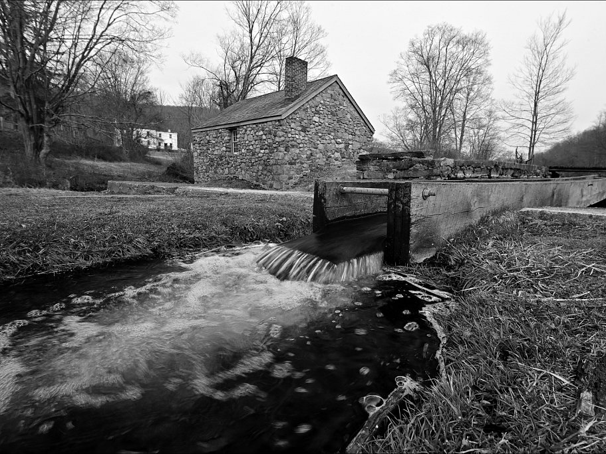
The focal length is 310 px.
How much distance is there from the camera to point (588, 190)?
7.52 meters

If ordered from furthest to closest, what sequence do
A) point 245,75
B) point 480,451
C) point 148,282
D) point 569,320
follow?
point 245,75
point 148,282
point 569,320
point 480,451

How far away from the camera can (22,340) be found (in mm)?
2239

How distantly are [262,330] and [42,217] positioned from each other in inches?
165

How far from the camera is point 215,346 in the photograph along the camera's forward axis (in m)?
2.20

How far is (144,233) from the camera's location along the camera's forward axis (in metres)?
4.34

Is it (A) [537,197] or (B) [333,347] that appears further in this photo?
(A) [537,197]

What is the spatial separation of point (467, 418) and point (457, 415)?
0.11ft

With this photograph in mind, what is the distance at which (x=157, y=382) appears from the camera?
185cm

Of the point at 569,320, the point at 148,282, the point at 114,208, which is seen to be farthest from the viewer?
the point at 114,208

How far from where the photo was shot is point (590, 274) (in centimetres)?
231

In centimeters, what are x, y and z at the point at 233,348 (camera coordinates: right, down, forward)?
(-48, 84, 218)

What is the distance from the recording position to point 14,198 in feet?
25.0

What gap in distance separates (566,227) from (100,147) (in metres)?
28.5

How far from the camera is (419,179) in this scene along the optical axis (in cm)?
468

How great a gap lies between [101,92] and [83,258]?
59.6ft

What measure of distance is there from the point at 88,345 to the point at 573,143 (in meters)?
35.4

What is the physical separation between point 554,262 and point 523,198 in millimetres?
3201

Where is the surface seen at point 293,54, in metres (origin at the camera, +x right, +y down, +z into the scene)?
(-0.81, -14.62, 26.54)

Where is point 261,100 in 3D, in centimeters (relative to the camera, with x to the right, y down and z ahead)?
(-228, -711, 1763)

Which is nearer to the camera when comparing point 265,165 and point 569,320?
point 569,320

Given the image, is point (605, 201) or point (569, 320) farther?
point (605, 201)

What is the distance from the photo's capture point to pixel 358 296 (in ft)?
9.51
